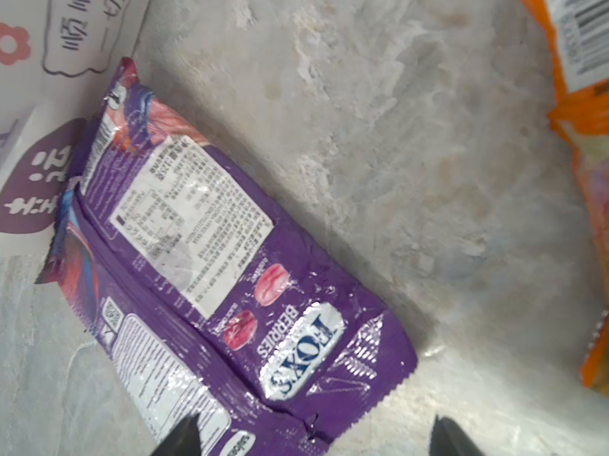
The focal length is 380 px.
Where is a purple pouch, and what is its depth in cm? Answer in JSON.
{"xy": [178, 250], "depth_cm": 16.0}
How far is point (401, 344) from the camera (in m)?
0.130
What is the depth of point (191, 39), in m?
0.173
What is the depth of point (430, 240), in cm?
12.9
